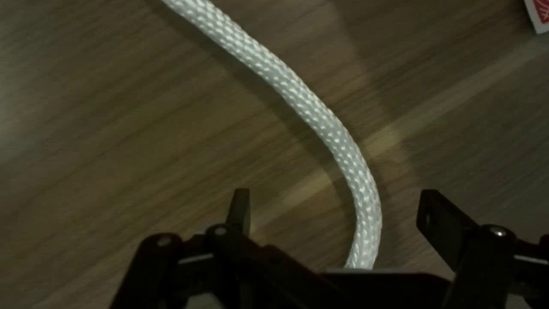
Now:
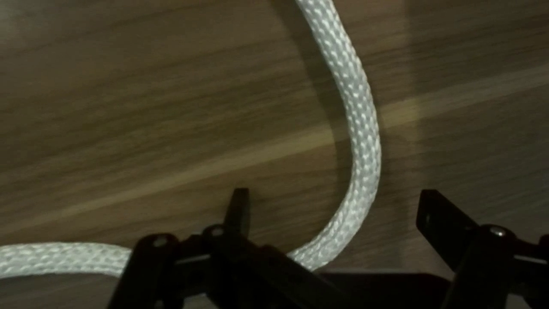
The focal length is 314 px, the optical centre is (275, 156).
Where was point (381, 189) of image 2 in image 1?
[385, 214]
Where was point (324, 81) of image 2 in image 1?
[308, 134]
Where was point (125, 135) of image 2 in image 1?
[151, 230]
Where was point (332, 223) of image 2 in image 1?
[351, 256]
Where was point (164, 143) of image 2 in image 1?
[186, 227]
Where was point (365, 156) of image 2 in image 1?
[362, 189]
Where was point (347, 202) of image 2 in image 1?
[359, 234]
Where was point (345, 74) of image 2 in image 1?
[322, 126]
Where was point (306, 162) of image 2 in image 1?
[312, 207]
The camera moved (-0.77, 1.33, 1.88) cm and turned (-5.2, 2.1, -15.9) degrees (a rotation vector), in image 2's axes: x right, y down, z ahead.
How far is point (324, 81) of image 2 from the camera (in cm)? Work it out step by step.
Match in image 1: (308, 134)
Lens distortion: small
Corrected for the turn = (308, 134) rotated by (5.2, -2.1, 15.9) degrees = (306, 114)
Shift in y = 114 - 81 = 33 px
Pixels from centre = 114 - 156 = -42 px
Depth = (focal length * move down - pixels from centre * move ahead) / shift = (314 * 1.33 - (-42) * 1.88) / 33 = (417.62 - (-78.96)) / 33 = 496.58 / 33 = 15.0 cm
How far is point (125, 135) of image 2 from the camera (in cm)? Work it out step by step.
Match in image 1: (151, 230)
Lens distortion: small
Corrected for the turn = (151, 230) rotated by (5.2, -2.1, 15.9) degrees = (127, 164)
Shift in y = 164 - 135 = 29 px
Pixels from centre = 164 - 156 = 8 px
Depth = (focal length * move down - pixels from centre * move ahead) / shift = (314 * 1.33 - 8 * 1.88) / 29 = (417.62 - 15.04) / 29 = 402.58 / 29 = 13.9 cm
